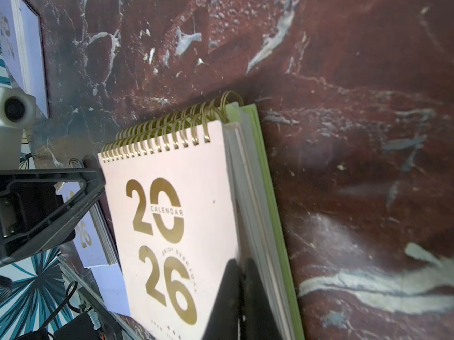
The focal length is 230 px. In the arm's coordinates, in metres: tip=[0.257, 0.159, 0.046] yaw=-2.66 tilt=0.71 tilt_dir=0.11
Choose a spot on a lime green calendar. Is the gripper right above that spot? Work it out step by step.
Lime green calendar: at (272, 221)
Where the gripper would land: (264, 248)
Gap right in the image ≈ -0.002 m
Gap up in the image ≈ 0.007 m
Image right, in the arm's axes = (cos(yaw), sin(yaw)) = (cos(-2.66), sin(-2.66)) = (-0.886, -0.463)
Image up, in the arm's axes = (-sin(yaw), cos(yaw)) = (0.463, -0.886)
Move = gap right * image right + gap up * image up = -0.002 * (-0.886, -0.463) + 0.007 * (0.463, -0.886) = (0.005, -0.005) m
Target = tip + move = (0.257, 0.159) + (0.005, -0.005) = (0.262, 0.154) m
Distance to move = sqrt(0.005^2 + (-0.005)^2) = 0.007 m
Lined up (within 0.02 m)? 0.007 < 0.02, so yes
